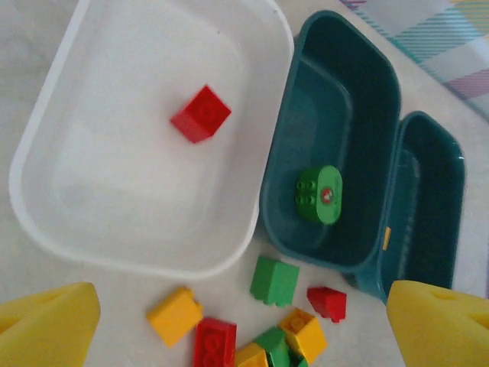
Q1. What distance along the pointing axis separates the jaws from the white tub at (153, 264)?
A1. Around 9.1 cm to go.

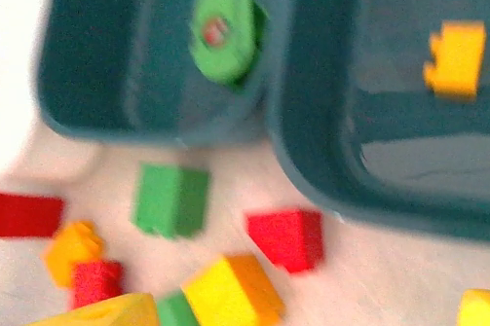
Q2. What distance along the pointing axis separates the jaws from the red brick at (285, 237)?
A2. Around 8.7 cm to go.

